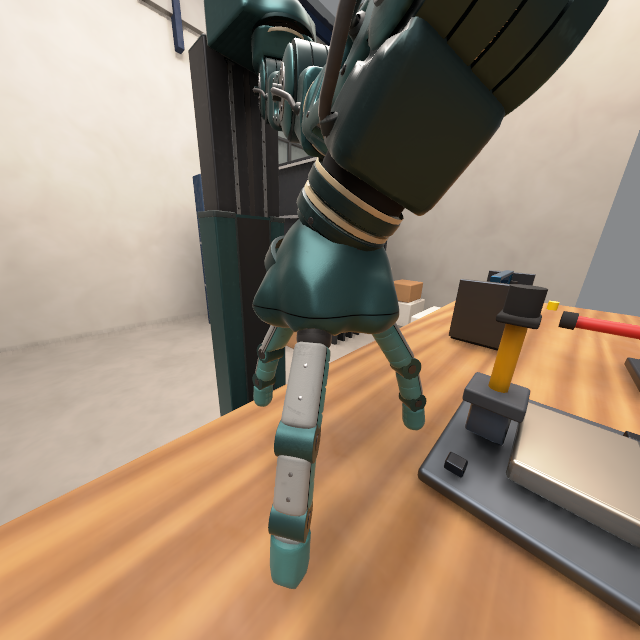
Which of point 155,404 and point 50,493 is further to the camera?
point 155,404

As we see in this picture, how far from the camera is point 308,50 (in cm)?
25.4

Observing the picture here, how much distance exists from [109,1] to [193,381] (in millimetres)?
3217

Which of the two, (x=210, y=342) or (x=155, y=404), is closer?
(x=155, y=404)

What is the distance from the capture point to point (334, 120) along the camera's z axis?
0.113m

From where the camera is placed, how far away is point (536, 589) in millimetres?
160

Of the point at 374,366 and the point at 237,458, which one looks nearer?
the point at 237,458

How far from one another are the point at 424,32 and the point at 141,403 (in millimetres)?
1919

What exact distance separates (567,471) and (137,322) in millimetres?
3364

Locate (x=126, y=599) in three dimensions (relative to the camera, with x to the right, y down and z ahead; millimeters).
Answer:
(-117, 169, 149)

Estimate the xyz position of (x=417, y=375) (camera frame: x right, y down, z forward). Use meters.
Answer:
(0.080, 0.045, 0.201)

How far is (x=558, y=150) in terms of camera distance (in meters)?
2.350

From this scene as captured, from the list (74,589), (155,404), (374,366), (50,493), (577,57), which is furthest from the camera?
(577,57)

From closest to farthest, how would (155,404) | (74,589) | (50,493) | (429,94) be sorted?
(429,94) < (74,589) < (50,493) < (155,404)

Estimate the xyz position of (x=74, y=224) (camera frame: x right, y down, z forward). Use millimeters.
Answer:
(-2196, -854, 2203)

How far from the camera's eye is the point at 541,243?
2.561 m

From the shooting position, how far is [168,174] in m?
2.614

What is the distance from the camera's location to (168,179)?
2625mm

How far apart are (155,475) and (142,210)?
3.114m

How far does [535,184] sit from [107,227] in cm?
426.3

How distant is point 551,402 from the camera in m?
0.354

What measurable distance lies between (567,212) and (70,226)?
15.192ft

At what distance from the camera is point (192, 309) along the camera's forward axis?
10.244ft
